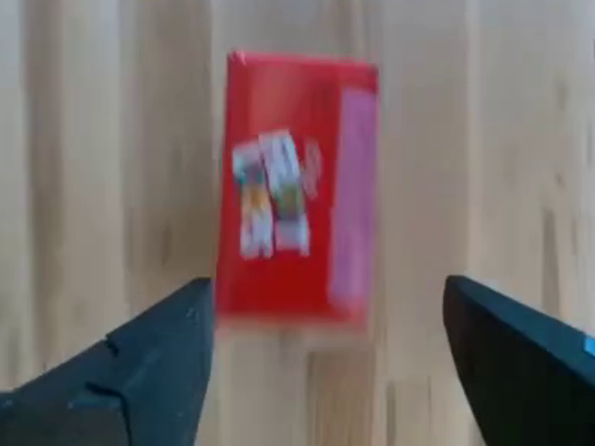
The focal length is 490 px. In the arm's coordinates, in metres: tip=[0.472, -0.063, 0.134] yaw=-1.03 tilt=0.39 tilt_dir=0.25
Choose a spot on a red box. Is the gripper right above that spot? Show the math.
Red box: pixel (293, 271)
Going straight down, the gripper lands at: (328, 289)
Error right in the image ≈ -0.009 m
Error up in the image ≈ 0.004 m
Image right, in the arm's axes = (cos(yaw), sin(yaw)) = (cos(-1.03), sin(-1.03)) = (0.515, -0.857)
Image up, in the arm's axes = (-sin(yaw), cos(yaw)) = (0.857, 0.515)
Move = error right × image right + error up × image up = -0.009 × (0.515, -0.857) + 0.004 × (0.857, 0.515) = (-0.001, 0.010) m
Goal = tip + move = (0.472, -0.063) + (-0.001, 0.010) = (0.471, -0.053) m
Distance to move = √((-0.001)² + 0.010²) = 0.010 m
Lined up (within 0.02 m)? 0.010 < 0.02, so yes
